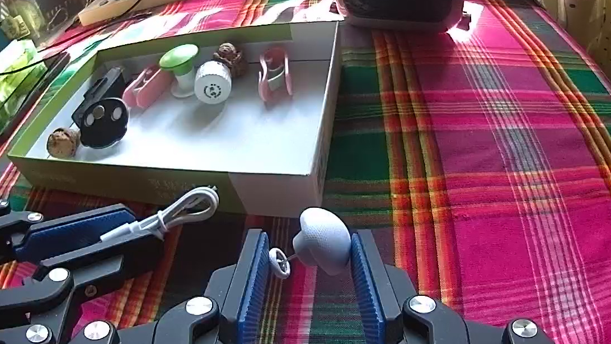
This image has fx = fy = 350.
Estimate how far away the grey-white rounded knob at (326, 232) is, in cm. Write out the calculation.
Physical size ~ 1.9 cm
Opposite edges: (315, 266), (333, 213)
Size in the image = sqrt((333 - 315)**2 + (266 - 213)**2) = 56 px
Depth = focal length * physical size / size in the image = 350 * 1.9 / 56 = 11.9 cm
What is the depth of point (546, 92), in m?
0.212
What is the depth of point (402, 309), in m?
0.077
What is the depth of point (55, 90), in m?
0.324
